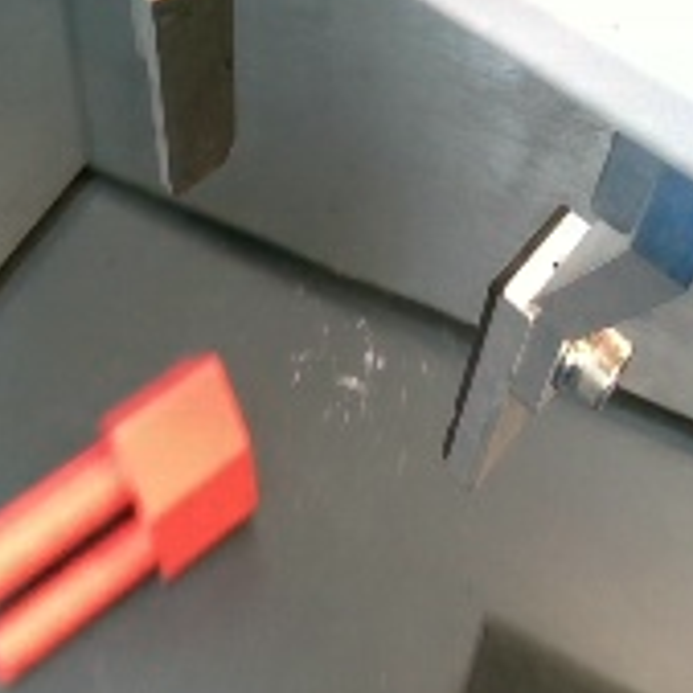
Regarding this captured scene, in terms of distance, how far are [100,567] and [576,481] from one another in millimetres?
192

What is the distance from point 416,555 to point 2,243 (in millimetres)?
227

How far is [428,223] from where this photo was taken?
1.013 ft

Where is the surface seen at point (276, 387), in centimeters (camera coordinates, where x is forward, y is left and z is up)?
(28.8, 3.2, -1.4)

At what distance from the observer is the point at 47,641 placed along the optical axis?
0.207 meters

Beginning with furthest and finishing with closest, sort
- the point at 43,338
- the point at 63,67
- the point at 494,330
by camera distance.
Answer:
the point at 63,67
the point at 43,338
the point at 494,330

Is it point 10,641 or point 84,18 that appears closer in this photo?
point 10,641

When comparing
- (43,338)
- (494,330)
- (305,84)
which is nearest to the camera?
(494,330)

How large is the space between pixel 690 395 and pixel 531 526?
0.084m

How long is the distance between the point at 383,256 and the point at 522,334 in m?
0.194

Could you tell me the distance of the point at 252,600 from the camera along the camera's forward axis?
233 mm

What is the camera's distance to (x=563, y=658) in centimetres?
19.5

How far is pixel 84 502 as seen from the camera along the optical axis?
200 millimetres

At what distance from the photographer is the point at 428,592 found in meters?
0.242

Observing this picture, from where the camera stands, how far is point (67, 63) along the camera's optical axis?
1.139 ft

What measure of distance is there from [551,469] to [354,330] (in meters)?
0.099

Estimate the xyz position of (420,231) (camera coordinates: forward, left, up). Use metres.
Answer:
(0.309, -0.034, 0.040)

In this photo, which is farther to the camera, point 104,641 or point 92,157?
point 92,157

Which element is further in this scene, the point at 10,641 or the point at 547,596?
the point at 547,596

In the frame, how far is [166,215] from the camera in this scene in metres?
0.344

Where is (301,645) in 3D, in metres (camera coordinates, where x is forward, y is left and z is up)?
(0.226, 0.016, -0.081)

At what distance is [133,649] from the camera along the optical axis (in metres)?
0.219

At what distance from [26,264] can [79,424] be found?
8.9 cm
